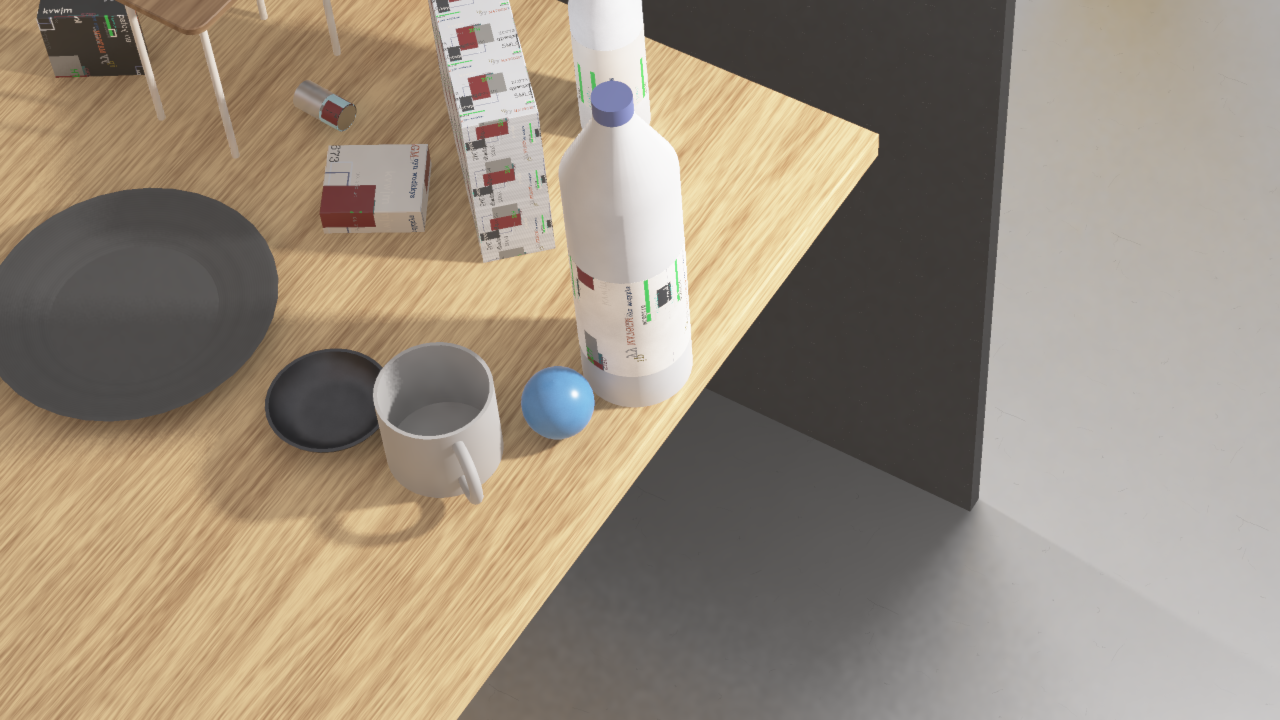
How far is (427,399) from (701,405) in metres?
1.067

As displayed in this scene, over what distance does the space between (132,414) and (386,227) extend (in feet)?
0.882

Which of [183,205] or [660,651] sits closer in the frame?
[183,205]

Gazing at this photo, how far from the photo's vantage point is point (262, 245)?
2.231 m

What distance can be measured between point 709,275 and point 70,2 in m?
0.609

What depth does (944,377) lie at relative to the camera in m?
2.898

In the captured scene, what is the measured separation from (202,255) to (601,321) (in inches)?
15.24

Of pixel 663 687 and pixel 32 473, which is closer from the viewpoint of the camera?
pixel 32 473

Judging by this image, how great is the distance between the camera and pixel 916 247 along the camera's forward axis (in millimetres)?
2757

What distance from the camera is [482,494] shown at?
204.1cm

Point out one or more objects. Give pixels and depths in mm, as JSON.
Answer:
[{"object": "bowl", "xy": [324, 400], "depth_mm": 2149}, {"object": "plate", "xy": [133, 304], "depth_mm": 2220}]

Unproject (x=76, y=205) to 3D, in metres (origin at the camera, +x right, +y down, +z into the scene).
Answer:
(-0.470, -0.129, 2.269)

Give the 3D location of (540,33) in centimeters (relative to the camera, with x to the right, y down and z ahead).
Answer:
(-8.7, -28.7, 238.4)

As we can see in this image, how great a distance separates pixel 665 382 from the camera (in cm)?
211.8

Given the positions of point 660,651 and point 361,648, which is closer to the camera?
point 361,648

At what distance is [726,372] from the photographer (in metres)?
3.137

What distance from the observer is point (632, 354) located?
6.818 feet

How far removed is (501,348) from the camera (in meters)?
2.176
